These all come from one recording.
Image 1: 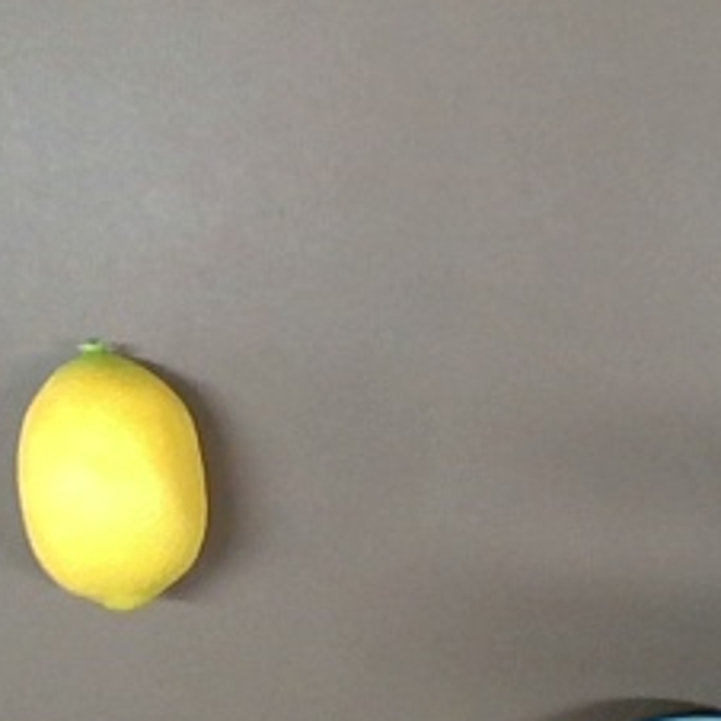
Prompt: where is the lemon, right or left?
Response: left

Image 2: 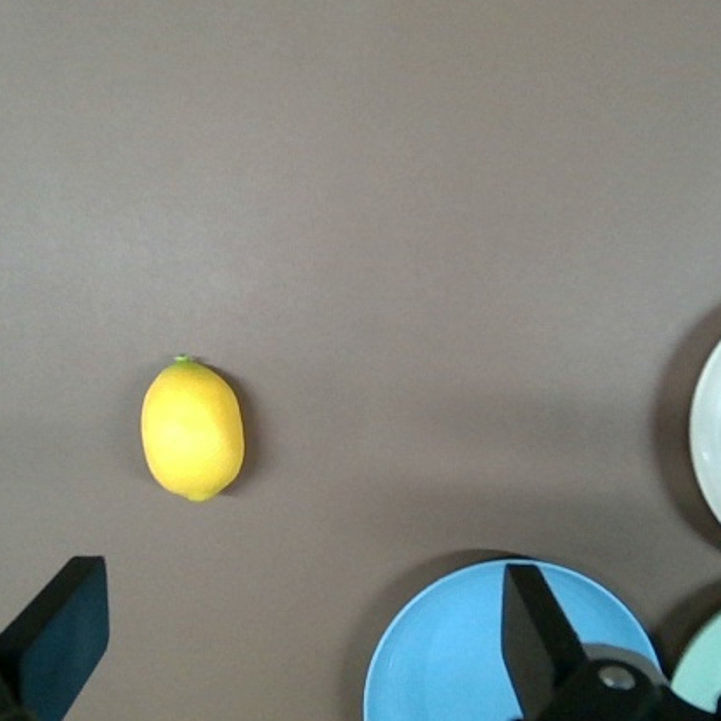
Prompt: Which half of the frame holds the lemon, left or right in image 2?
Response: left

